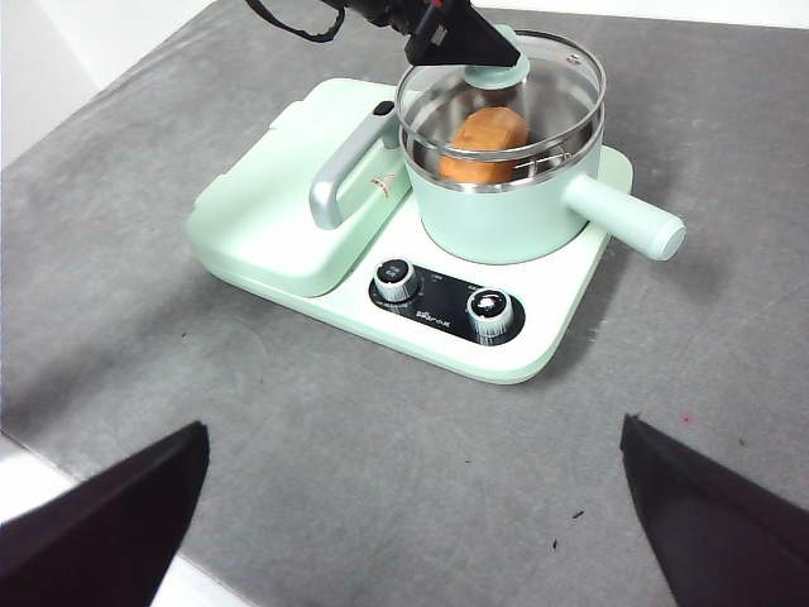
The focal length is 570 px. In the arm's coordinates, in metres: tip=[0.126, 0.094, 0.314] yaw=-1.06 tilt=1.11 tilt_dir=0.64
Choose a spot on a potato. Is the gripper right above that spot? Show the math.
Potato: pixel (483, 142)
Where the gripper would land: below the picture
Offset right in the picture ≈ 0.017 m
Offset up in the picture ≈ 0.315 m
Picture right, in the arm's axes = (cos(yaw), sin(yaw)) = (cos(-1.06), sin(-1.06)) = (0.489, -0.872)
Picture up, in the arm's axes = (-sin(yaw), cos(yaw)) = (0.872, 0.489)
Move = offset right × picture right + offset up × picture up = 0.017 × (0.489, -0.872) + 0.315 × (0.872, 0.489) = (0.283, 0.139) m
Target = tip + move = (0.126, 0.094) + (0.283, 0.139) = (0.409, 0.233) m
Length of the move = √(0.283² + 0.139²) = 0.315 m
Lined up (within 0.02 m)? 0.315 ≥ 0.02, so no
